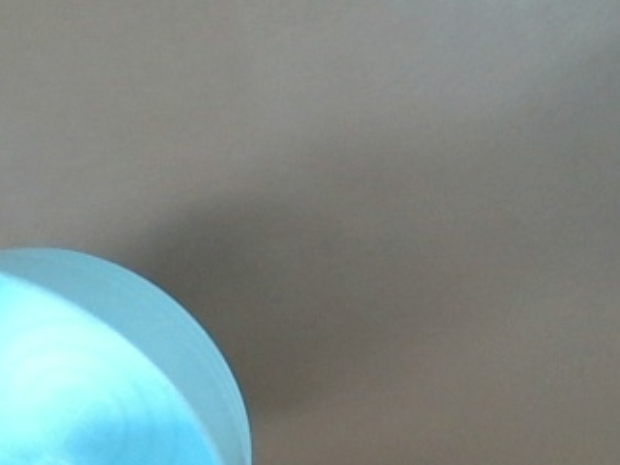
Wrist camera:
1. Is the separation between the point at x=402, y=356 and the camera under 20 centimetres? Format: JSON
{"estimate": false}
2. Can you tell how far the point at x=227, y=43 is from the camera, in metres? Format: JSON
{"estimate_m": 0.403}
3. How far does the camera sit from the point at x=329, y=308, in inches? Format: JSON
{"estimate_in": 16.8}
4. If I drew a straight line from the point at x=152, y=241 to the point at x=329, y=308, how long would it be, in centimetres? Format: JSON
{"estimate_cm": 11.1}
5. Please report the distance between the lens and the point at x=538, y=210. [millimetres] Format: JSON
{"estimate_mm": 396}
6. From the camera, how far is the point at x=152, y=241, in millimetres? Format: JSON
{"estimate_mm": 435}
